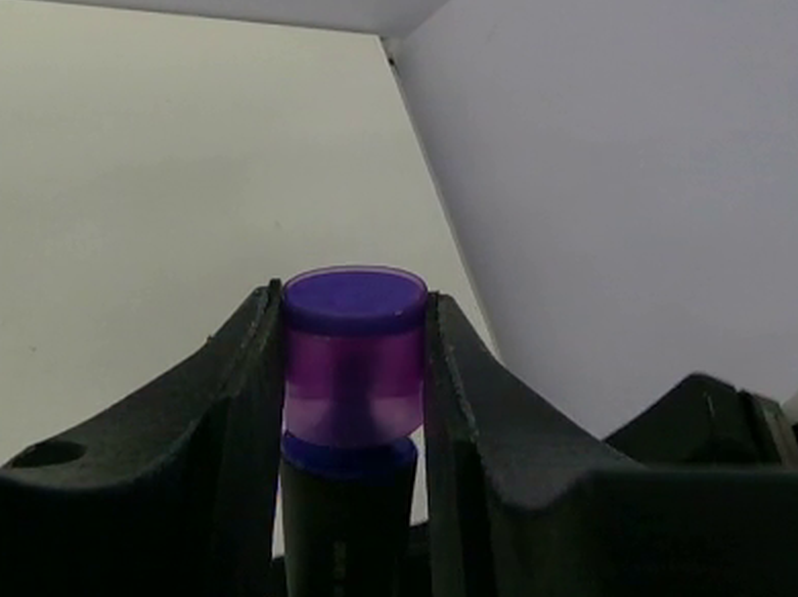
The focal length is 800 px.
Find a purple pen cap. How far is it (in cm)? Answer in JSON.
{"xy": [357, 319], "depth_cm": 13.6}
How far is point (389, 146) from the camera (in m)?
0.82
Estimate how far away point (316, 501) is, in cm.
15.9
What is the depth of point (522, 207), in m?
0.82
